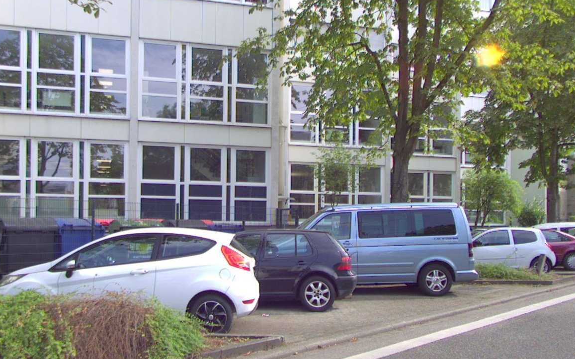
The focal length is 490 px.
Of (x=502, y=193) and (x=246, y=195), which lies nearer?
(x=246, y=195)

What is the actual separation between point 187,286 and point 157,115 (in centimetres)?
1716

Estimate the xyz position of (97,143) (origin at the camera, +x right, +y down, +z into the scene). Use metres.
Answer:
(-7.45, -1.39, 18.71)

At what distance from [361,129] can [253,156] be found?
25.1ft

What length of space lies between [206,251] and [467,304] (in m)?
5.30

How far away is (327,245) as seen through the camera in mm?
8848

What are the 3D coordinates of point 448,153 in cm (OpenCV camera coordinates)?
(875, -133, 2913)

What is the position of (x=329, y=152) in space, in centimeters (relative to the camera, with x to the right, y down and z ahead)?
(169, -104, 2103)

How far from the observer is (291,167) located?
91.5 ft

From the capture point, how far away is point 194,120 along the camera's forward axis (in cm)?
1840

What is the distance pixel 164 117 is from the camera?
1807 centimetres

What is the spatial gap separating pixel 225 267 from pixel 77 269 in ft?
6.56

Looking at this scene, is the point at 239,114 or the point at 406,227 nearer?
the point at 406,227

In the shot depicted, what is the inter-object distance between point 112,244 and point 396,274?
6177 millimetres

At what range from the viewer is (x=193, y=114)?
2296 cm

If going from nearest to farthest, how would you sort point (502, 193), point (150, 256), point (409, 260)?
1. point (150, 256)
2. point (409, 260)
3. point (502, 193)

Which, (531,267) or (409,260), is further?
(531,267)

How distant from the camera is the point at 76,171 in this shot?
16.8m

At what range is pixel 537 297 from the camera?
35.4ft

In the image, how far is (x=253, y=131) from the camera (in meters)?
19.2

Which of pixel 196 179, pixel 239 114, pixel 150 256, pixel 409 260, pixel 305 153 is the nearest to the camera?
pixel 150 256

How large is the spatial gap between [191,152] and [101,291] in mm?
14756

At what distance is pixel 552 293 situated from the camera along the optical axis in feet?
37.8
